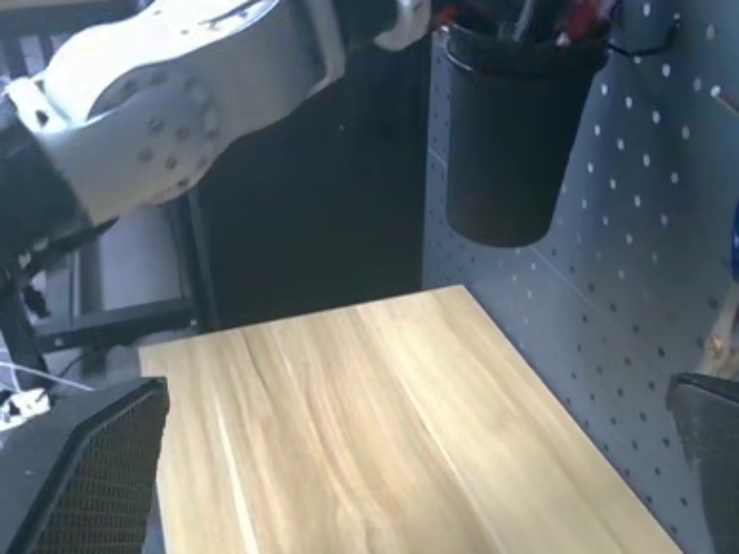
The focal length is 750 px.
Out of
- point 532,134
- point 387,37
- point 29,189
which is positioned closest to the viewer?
point 29,189

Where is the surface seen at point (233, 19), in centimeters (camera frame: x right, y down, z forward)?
(-4.8, -9.1, 26.7)

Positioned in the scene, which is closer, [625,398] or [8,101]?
[8,101]

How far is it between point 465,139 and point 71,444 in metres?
0.339

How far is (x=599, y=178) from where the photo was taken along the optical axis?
422mm

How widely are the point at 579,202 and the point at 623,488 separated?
0.560ft

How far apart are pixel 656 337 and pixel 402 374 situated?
196 mm

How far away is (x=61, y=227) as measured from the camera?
263mm

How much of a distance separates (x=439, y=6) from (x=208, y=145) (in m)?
0.111

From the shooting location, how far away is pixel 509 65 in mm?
354

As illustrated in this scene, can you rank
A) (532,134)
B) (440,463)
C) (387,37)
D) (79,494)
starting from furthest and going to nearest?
(440,463) > (532,134) > (387,37) > (79,494)

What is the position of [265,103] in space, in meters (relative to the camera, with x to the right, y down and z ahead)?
(-0.039, -0.065, 0.283)

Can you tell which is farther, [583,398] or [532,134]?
[583,398]

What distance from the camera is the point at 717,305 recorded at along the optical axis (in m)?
0.349

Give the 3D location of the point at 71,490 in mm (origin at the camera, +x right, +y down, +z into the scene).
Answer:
(-29, 21, 69)

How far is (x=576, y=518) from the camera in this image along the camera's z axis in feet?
1.364

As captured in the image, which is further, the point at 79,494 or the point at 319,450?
the point at 319,450

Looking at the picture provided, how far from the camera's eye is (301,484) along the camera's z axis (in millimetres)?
447

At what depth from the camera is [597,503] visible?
0.426m

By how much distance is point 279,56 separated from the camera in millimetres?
277

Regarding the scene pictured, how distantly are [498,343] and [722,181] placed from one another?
0.850ft

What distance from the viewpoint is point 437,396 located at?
0.515m
